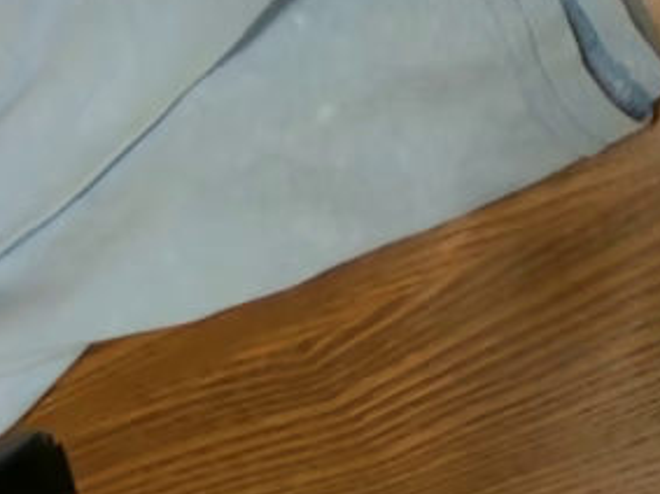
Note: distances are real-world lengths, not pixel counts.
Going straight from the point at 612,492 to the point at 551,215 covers 0.077 m.
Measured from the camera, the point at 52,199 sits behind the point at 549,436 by 0.066 m.
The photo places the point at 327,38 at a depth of 0.207 m.
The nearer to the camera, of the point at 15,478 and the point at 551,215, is the point at 15,478.
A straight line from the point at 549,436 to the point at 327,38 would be 0.125 m long.
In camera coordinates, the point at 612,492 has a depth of 0.199 m.
